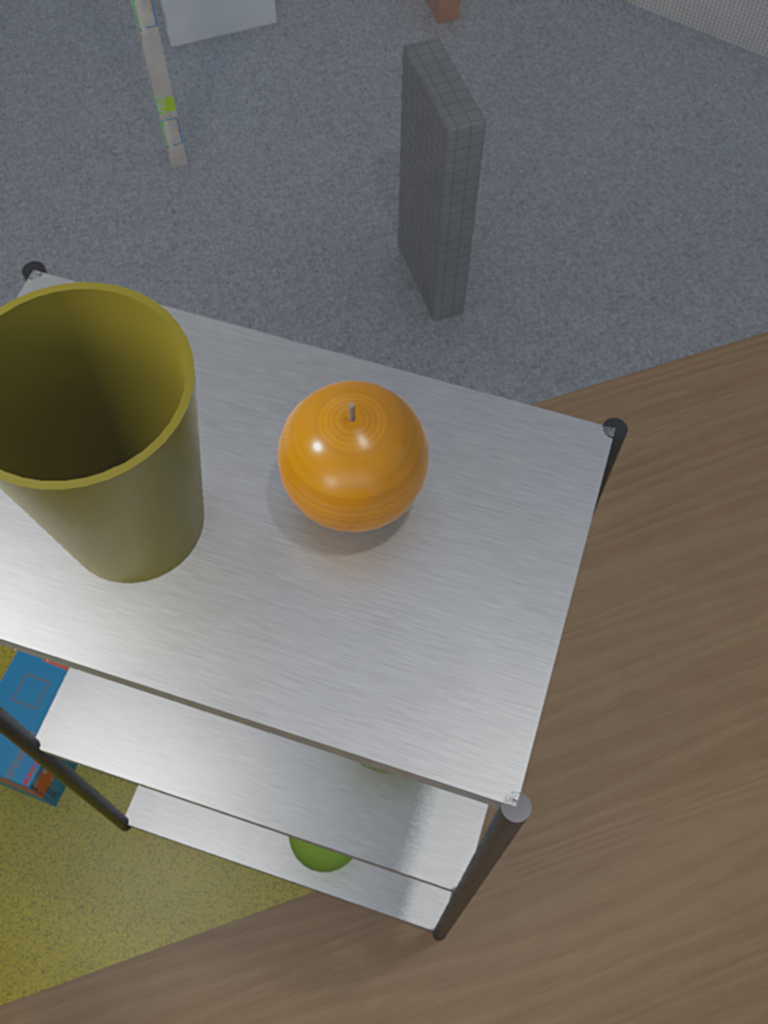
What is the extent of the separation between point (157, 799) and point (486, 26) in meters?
2.449

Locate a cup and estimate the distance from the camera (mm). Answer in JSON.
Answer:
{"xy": [96, 416], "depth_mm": 419}

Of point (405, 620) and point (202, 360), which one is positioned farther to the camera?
point (202, 360)

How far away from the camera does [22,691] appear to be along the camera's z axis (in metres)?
0.880

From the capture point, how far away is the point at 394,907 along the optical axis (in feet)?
2.844

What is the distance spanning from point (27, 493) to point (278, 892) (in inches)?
25.28

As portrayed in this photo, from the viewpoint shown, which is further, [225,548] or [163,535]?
[225,548]

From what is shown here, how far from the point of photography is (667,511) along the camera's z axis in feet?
3.449

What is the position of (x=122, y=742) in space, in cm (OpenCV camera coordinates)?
(-16.8, 14.8, 66.3)

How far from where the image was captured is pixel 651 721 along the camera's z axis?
95.2cm

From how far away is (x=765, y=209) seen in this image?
2.461 m

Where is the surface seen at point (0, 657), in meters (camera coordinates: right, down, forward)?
(-0.363, 0.138, 0.976)

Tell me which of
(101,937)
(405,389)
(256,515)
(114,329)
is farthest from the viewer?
(101,937)

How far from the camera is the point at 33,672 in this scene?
2.911 ft

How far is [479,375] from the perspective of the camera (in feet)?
7.350

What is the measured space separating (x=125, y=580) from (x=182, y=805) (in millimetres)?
537

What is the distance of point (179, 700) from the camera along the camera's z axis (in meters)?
0.411

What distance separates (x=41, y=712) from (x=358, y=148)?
1.995 m
